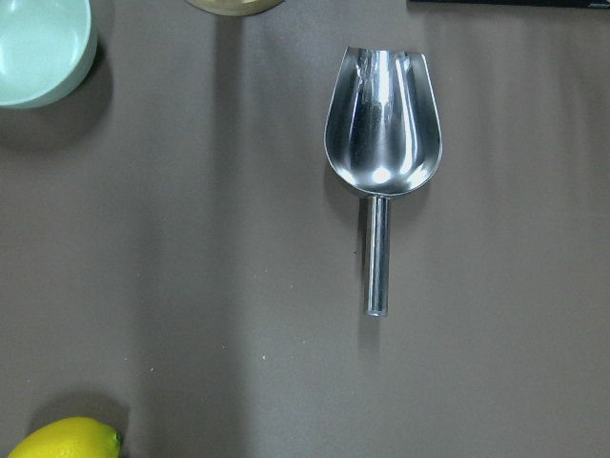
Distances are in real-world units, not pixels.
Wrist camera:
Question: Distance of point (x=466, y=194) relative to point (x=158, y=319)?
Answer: 29cm

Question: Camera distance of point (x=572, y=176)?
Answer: 40cm

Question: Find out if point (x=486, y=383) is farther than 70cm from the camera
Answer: nope

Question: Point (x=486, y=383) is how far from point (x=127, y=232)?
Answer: 34cm

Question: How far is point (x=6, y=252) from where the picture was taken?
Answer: 38cm

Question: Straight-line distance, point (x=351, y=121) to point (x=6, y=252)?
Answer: 32cm

